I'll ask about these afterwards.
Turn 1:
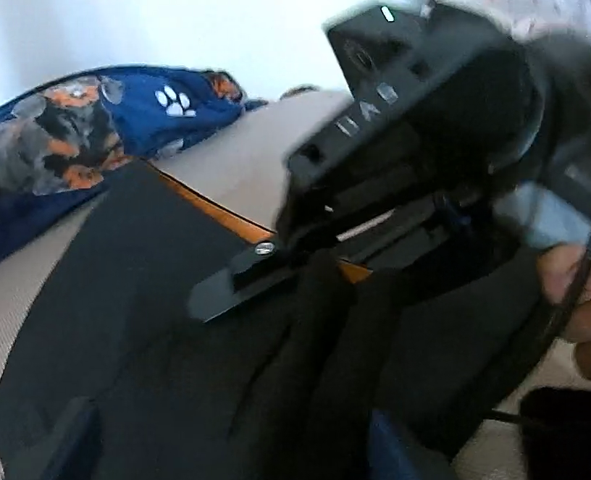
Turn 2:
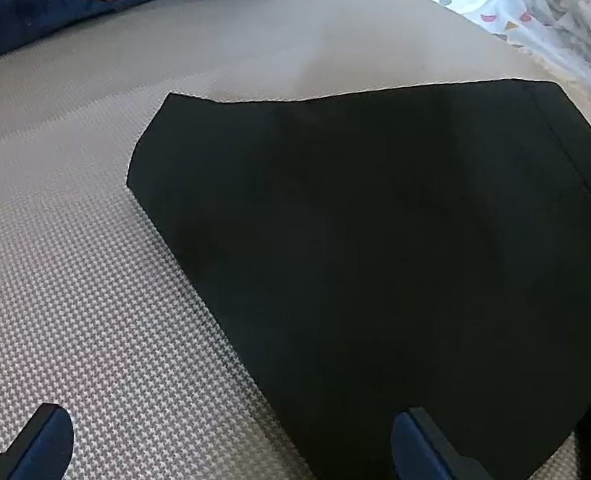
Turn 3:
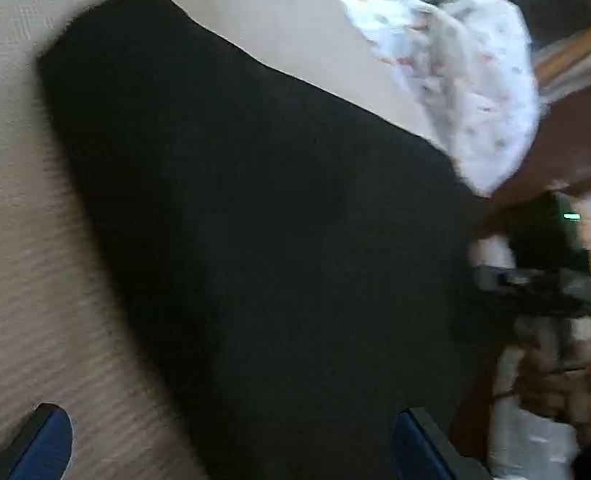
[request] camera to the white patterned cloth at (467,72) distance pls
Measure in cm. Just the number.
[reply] 93.7
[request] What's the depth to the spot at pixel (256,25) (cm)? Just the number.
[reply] 31.0
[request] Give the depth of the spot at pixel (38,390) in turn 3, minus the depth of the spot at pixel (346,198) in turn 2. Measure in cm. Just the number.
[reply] -12.0
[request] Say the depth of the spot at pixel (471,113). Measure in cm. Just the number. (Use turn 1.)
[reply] 11.9
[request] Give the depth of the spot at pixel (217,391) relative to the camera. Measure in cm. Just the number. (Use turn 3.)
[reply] 12.6
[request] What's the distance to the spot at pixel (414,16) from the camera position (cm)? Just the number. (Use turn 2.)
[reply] 52.6
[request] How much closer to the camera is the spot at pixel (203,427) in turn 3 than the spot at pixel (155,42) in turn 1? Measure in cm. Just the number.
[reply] 62.7
